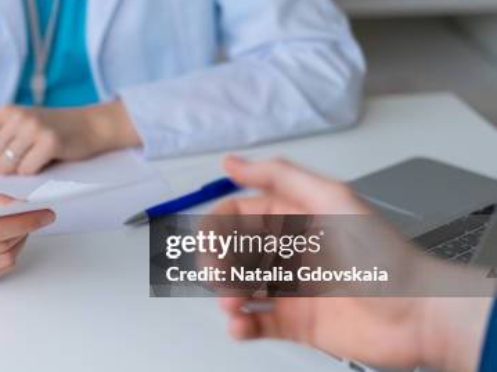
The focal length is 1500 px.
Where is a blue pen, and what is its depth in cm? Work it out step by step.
Position in the image: (187, 201)
Edges: (123, 223), (237, 184)
Size in pixels = √((237 − 123)² + (223 − 184)²) = 120 px
True size ≈ 10.3 cm
Distance from the camera = focal length × true size ÷ size in pixels = 1500 × 10.3 ÷ 120 = 128.8 cm
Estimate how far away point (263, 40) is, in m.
1.551
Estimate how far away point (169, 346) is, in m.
1.099
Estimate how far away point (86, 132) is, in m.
1.406
